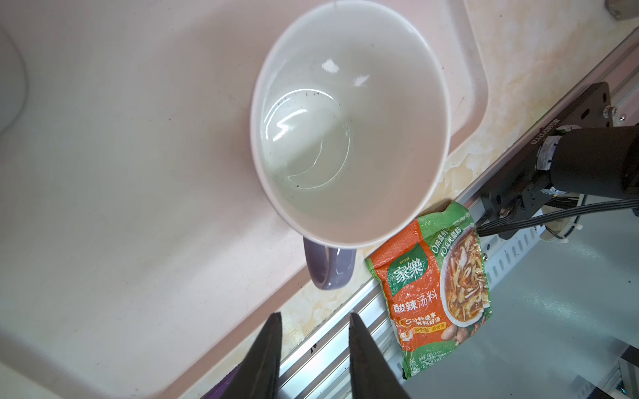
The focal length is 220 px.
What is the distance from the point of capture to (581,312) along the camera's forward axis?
35.9 cm

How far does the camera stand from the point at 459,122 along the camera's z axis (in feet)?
0.687

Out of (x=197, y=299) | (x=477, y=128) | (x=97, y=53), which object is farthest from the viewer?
(x=477, y=128)

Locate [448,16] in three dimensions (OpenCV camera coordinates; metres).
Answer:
(0.106, -0.141, 0.185)

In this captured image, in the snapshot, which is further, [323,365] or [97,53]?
[323,365]

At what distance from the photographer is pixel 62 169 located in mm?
124

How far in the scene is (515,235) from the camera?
0.272 m

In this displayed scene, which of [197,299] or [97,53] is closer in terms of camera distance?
[97,53]

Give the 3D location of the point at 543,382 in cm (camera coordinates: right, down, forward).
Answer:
(34.6, 26.4, 36.1)

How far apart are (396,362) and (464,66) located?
281 mm

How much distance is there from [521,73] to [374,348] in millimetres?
289

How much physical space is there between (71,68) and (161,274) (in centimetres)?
12.3

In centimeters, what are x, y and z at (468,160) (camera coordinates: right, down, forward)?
(14.8, -3.7, 22.6)

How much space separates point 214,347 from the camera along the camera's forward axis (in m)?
0.173

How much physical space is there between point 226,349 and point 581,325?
0.527 meters

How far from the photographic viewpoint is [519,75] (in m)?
0.226

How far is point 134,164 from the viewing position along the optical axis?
0.135m

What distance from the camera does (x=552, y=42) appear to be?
233 mm

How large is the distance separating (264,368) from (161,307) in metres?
0.132

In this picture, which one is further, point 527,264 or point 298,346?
point 527,264

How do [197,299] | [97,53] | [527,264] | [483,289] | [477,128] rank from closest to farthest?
[97,53]
[197,299]
[477,128]
[483,289]
[527,264]

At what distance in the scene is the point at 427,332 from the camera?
0.225m

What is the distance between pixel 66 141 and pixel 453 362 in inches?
15.84
